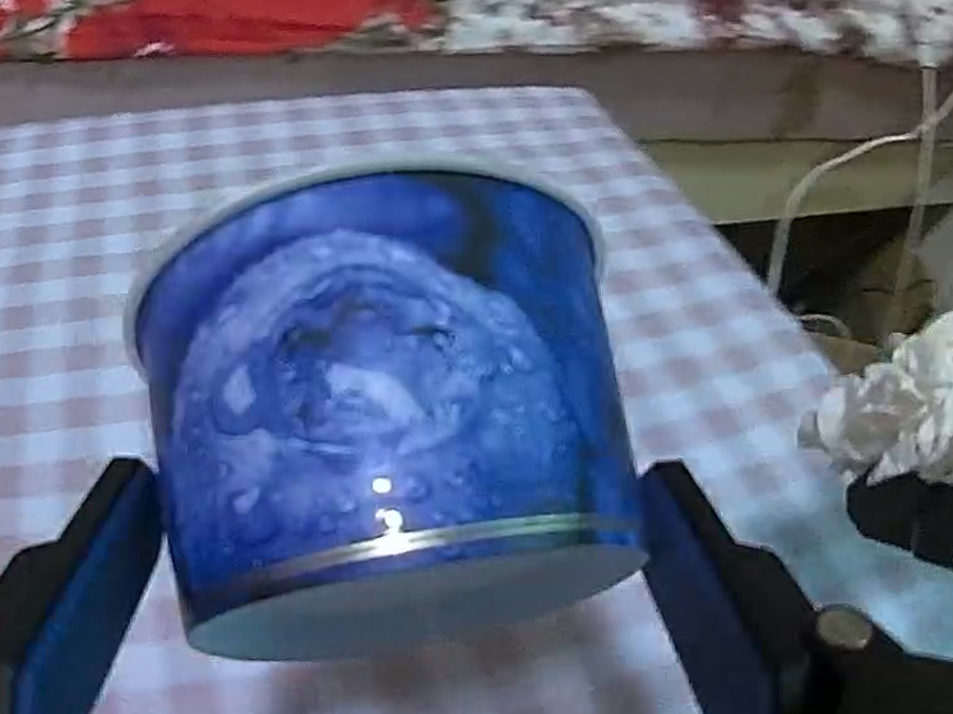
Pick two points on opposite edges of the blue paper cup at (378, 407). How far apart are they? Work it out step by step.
Real size ≈ 6.1 cm
Endpoints: (156, 449), (612, 363)
Apparent size = √((612 - 156)² + (449 - 363)²) = 464 px
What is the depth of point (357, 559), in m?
0.079
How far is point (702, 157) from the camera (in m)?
0.641
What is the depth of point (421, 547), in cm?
7.9
